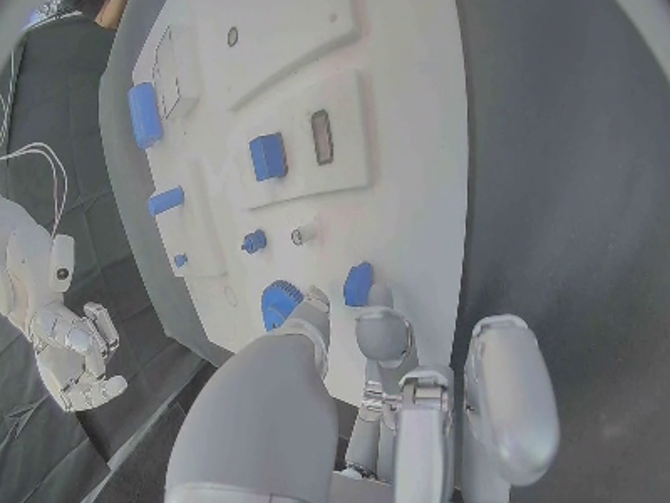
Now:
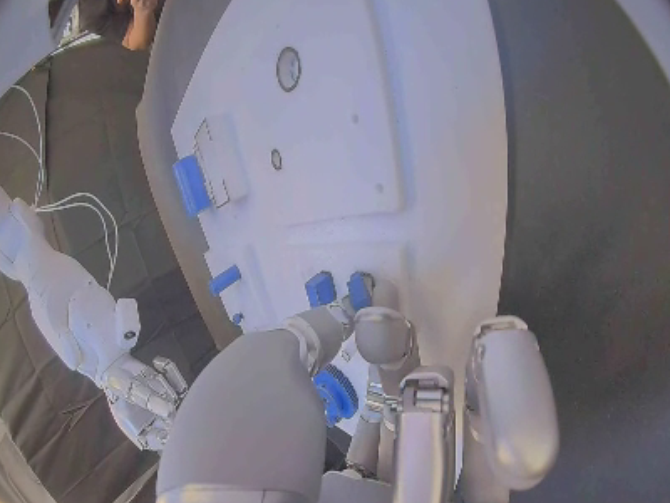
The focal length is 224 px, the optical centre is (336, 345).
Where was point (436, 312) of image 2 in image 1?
[400, 140]
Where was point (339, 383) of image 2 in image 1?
[289, 293]
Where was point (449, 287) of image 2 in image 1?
[412, 104]
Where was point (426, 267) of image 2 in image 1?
[384, 90]
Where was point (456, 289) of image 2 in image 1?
[420, 104]
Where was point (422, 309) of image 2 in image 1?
[384, 141]
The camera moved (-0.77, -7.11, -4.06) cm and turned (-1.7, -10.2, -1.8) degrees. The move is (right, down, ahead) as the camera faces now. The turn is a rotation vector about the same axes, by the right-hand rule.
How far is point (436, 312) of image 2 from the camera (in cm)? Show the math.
In image 1: (400, 140)
Lens distortion: too large to triangulate
Depth ≈ 12.6 cm
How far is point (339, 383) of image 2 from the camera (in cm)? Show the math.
In image 1: (289, 293)
Lens distortion: too large to triangulate
Depth ≈ 22.6 cm
